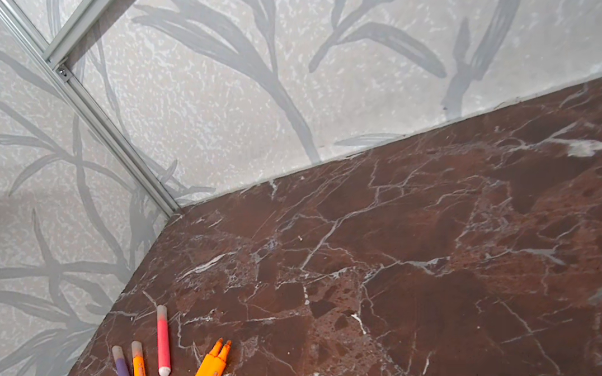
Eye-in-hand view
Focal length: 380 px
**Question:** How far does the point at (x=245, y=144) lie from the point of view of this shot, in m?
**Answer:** approx. 0.720 meters

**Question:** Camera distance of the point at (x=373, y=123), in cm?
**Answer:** approx. 63.1 centimeters

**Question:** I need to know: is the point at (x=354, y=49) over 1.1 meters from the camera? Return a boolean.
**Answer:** false

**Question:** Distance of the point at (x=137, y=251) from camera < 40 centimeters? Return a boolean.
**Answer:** false

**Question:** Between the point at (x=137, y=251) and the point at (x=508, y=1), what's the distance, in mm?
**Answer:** approx. 713 millimeters

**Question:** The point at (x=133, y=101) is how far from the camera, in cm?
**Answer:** approx. 72.8 centimeters

